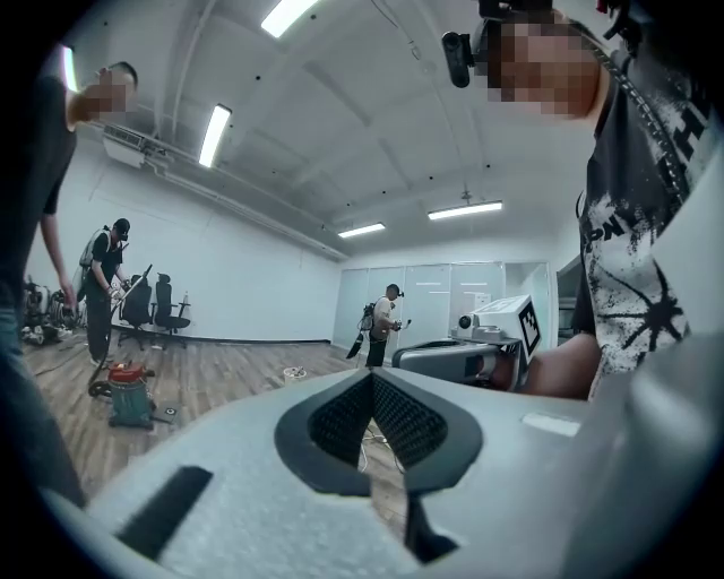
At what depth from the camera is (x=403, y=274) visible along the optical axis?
162.26 inches

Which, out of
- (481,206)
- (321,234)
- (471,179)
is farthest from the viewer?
(321,234)

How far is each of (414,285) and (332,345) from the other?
9.562 feet

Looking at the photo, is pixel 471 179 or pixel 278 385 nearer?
pixel 278 385

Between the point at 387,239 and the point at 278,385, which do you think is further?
the point at 387,239

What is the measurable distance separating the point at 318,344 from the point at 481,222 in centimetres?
518.9

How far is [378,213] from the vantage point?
4.08 m

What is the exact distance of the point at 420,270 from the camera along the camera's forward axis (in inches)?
153.32

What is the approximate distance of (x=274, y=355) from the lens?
296.8 cm

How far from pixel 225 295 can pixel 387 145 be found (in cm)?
417.5

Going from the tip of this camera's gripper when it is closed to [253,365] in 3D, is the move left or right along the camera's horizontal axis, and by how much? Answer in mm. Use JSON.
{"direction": "left", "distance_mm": 1812}

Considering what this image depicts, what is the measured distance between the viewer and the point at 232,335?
9.826 feet

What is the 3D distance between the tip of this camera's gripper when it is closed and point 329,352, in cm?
436.7

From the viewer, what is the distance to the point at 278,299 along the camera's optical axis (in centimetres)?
390.4

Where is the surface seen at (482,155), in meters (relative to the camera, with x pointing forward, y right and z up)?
(2.044, 1.844, 2.139)

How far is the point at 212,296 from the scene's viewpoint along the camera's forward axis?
2685 millimetres

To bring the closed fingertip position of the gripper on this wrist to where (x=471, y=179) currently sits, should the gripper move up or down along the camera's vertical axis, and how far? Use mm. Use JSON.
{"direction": "up", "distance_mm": 2040}

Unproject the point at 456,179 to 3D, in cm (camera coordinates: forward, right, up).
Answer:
(268.3, 164.5, 202.7)

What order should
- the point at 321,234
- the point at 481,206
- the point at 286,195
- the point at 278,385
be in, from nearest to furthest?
the point at 278,385, the point at 481,206, the point at 286,195, the point at 321,234

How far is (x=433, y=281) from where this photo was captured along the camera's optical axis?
11.993 ft

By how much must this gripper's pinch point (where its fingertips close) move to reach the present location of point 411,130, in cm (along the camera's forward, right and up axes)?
(191.2, 63.9, 245.1)

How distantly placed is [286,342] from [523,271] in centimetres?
558.0

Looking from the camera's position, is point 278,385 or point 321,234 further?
point 321,234

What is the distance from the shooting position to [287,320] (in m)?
4.09

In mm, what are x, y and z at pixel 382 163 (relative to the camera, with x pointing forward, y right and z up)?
(2714, 256, 2265)

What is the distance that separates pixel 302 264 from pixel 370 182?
8.878ft

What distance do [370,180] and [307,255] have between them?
259.2cm
